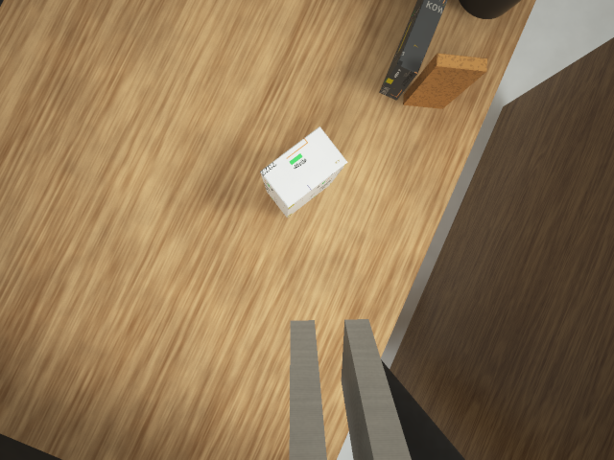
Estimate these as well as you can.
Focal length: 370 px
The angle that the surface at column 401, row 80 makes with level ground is 90°.
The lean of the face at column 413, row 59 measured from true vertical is 90°.
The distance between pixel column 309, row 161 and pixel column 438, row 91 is 7 inches.
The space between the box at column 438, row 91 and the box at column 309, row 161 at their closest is 5 inches.
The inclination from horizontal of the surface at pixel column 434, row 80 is 90°.
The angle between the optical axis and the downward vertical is 4°.
